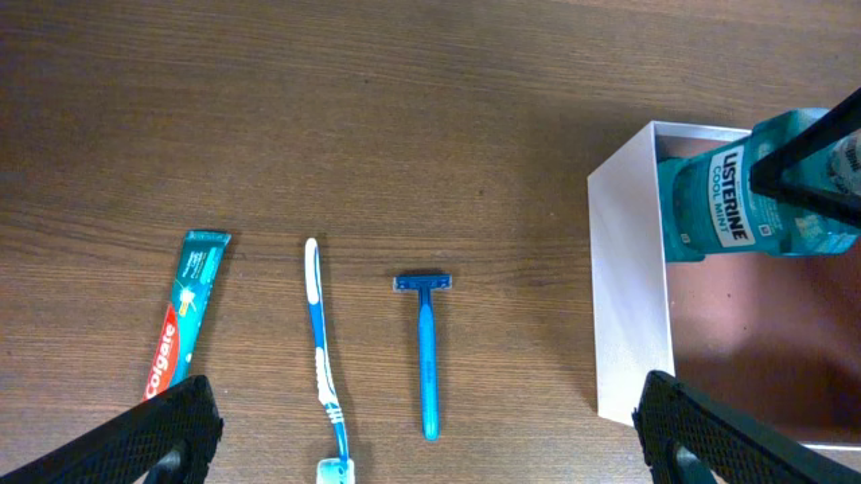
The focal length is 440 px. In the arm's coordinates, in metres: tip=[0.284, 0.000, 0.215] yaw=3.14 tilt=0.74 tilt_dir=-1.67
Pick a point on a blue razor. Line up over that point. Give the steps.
Blue razor: at (408, 283)
Going straight down, the gripper lands at: (401, 377)
Error right in the picture ≈ 0.003 m
Error up in the picture ≈ 0.067 m
Picture right, in the arm's axes = (cos(yaw), sin(yaw)) = (cos(3.14), sin(3.14)) = (-1.000, 0.002)
Picture up, in the arm's axes = (-sin(yaw), cos(yaw)) = (-0.002, -1.000)
Move = error right * picture right + error up * picture up = 0.003 * (-1.000, 0.002) + 0.067 * (-0.002, -1.000) = (-0.003, -0.067) m
Target = tip + move = (0.284, 0.000) + (-0.003, -0.067) = (0.281, -0.067) m
Distance to move = sqrt((-0.003)^2 + (-0.067)^2) = 0.067 m
Lined up before moving (within 0.02 m)? 0.067 >= 0.02, so no
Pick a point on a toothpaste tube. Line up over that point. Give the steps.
Toothpaste tube: at (205, 246)
Going straight down, the gripper lands at: (401, 377)
Error right in the picture ≈ -0.144 m
Error up in the picture ≈ 0.089 m
Picture right, in the arm's axes = (cos(yaw), sin(yaw)) = (cos(3.14), sin(3.14)) = (-1.000, 0.002)
Picture up, in the arm's axes = (-sin(yaw), cos(yaw)) = (-0.002, -1.000)
Move = error right * picture right + error up * picture up = -0.144 * (-1.000, 0.002) + 0.089 * (-0.002, -1.000) = (0.144, -0.089) m
Target = tip + move = (0.284, 0.000) + (0.144, -0.089) = (0.428, -0.089) m
Distance to move = sqrt(0.144^2 + (-0.089)^2) = 0.169 m
Lined up before moving (within 0.02 m)? 0.169 >= 0.02, so no
